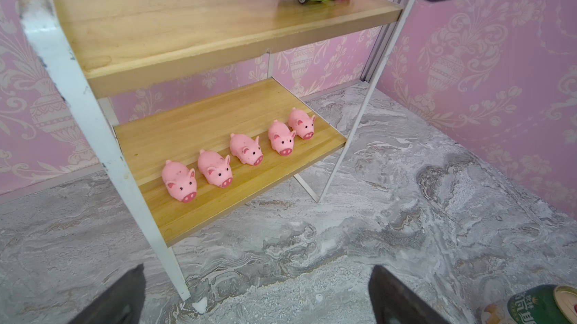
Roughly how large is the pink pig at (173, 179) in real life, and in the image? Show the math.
Physical size ≈ 4.1 cm
Edge pixels: (161, 174), (196, 188)
Size in the image = √((196 - 161)² + (188 - 174)²) = 38 px
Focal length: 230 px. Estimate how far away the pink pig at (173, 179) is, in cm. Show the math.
Distance = focal length × physical size / size in the image = 230 × 4.1 / 38 = 24.8 cm
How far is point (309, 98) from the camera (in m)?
0.715
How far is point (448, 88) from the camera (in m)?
0.663
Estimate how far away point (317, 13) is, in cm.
19.4
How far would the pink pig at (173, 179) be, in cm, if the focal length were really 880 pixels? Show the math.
Distance = focal length × physical size / size in the image = 880 × 4.1 / 38 = 94.9 cm
